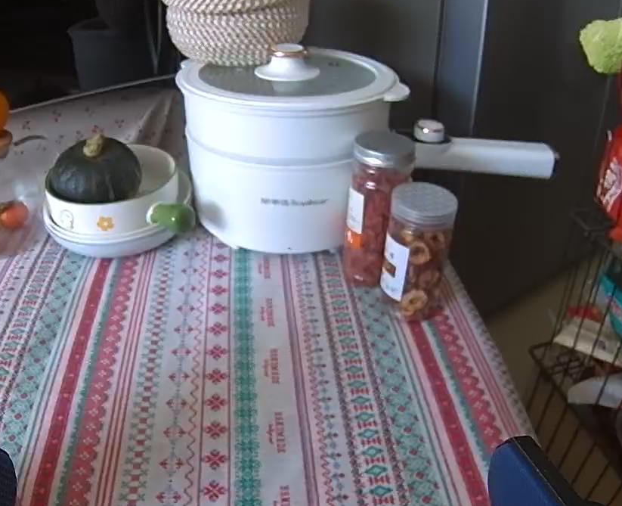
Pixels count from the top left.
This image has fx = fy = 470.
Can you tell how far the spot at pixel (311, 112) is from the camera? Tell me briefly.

19.7 inches, roughly.

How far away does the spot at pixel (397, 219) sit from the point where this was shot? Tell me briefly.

19.0 inches or so.

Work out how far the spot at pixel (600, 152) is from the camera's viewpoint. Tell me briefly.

It's roughly 40.5 inches from the lens.

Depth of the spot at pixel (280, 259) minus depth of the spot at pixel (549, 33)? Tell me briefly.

-5.0 inches, approximately.

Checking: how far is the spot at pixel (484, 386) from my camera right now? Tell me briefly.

It's 17.8 inches away.

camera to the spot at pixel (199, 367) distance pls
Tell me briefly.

It's 18.2 inches away.

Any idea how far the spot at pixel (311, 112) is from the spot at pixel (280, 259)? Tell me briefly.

About 6.8 inches, straight-line.

